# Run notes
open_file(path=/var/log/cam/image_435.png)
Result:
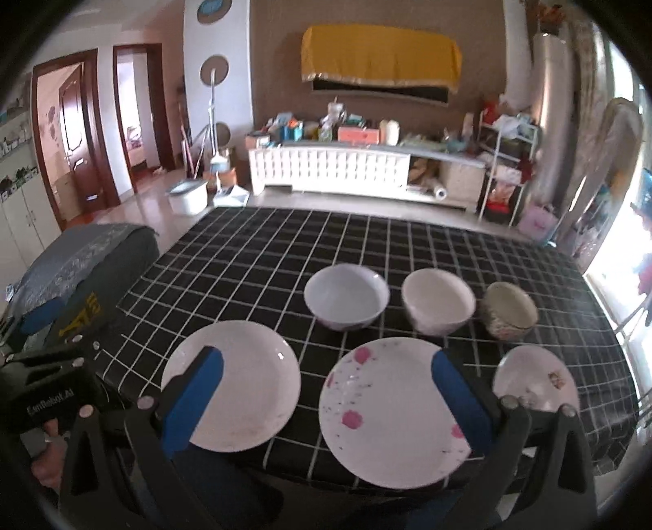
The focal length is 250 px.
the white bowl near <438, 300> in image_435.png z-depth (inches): 13.6
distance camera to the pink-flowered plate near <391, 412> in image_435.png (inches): 9.4
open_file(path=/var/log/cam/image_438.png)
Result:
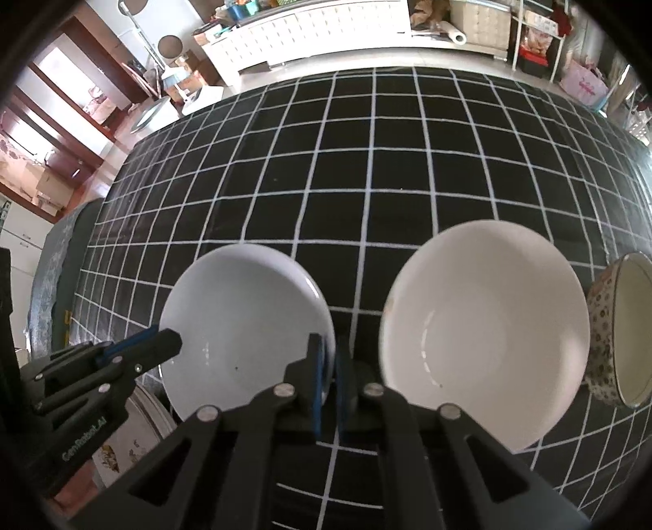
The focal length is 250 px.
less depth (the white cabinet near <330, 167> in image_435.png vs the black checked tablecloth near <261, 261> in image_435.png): black checked tablecloth
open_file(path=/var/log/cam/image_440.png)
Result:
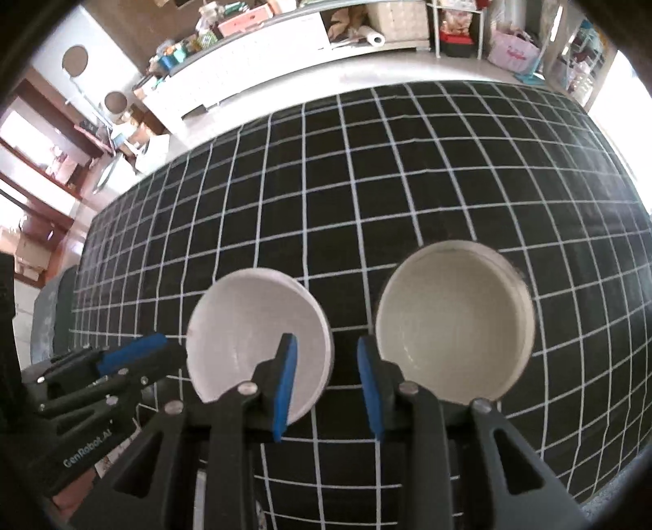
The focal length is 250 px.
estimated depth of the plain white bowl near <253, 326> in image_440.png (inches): 7.0
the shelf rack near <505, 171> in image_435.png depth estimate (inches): 49.1
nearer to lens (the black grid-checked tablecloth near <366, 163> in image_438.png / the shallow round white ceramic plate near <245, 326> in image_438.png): shallow round white ceramic plate
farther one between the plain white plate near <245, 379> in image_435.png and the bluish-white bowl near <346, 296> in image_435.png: bluish-white bowl
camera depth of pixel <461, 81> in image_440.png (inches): 9.7
